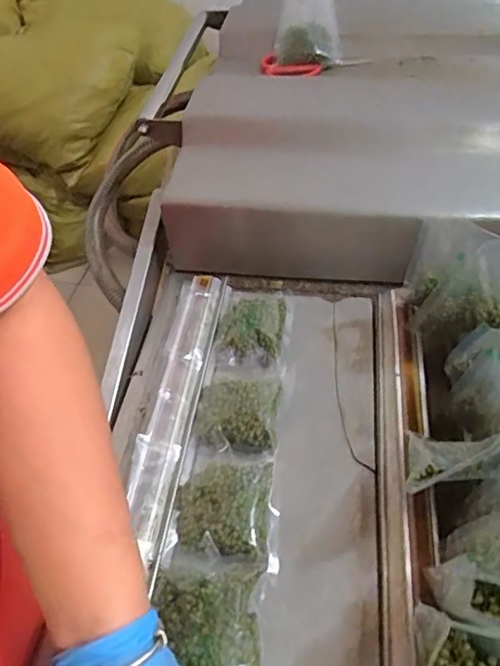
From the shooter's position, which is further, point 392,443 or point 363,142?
point 363,142

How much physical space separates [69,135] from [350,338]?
5.184 ft

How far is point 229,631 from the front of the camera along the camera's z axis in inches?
14.33

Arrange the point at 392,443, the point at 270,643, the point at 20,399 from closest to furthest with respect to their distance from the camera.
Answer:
the point at 20,399
the point at 270,643
the point at 392,443

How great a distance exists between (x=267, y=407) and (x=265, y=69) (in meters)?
0.580

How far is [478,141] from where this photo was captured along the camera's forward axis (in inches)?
25.82

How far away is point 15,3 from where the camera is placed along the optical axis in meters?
1.867

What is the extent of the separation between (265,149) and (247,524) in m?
0.495

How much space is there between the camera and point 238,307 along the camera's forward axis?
1.894ft

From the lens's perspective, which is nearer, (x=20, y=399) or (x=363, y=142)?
(x=20, y=399)

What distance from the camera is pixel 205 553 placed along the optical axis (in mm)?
418

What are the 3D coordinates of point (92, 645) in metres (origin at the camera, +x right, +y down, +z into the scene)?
(-0.083, 0.164, 0.277)

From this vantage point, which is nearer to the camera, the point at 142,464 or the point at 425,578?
the point at 425,578

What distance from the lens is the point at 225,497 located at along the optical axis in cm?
43.4

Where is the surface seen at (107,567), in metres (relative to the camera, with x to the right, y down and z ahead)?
(-0.079, 0.130, 0.293)

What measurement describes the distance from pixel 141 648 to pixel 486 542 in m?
0.222

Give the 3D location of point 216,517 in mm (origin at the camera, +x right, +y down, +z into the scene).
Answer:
(-27, 149, 427)

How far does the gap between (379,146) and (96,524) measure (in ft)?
2.092

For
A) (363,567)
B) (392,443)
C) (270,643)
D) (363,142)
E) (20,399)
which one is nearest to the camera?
(20,399)

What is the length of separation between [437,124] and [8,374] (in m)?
0.580

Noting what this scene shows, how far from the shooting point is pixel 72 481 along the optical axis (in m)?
0.299

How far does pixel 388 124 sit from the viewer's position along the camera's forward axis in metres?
0.709

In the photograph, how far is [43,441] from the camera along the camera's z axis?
11.66 inches
